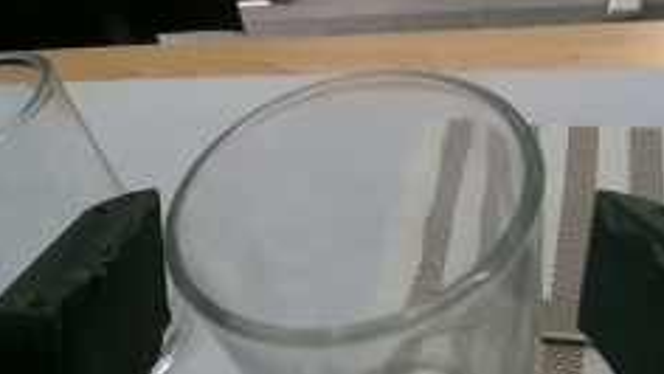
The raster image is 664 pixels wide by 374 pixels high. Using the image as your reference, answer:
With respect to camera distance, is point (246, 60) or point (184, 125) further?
point (246, 60)

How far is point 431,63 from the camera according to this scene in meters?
0.35

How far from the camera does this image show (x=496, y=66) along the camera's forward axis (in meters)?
0.33

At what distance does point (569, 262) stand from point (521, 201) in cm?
13.3

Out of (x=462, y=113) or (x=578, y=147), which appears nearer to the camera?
(x=462, y=113)

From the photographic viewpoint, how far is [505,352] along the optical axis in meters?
0.10

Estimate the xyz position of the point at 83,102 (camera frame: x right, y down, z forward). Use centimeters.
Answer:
(-15.9, -5.4, 38.7)

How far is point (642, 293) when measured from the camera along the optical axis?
84 mm

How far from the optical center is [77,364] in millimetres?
67

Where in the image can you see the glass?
(364, 307)

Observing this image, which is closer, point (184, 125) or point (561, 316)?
point (561, 316)

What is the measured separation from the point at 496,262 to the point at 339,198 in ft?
0.21

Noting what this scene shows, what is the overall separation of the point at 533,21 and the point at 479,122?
1485mm

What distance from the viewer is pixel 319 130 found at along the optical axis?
128 millimetres

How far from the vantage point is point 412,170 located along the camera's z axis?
0.442 ft

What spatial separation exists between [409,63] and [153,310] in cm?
28.9

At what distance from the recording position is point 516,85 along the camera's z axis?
0.29 metres

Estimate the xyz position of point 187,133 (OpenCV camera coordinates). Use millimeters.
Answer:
(-78, -29, 329)
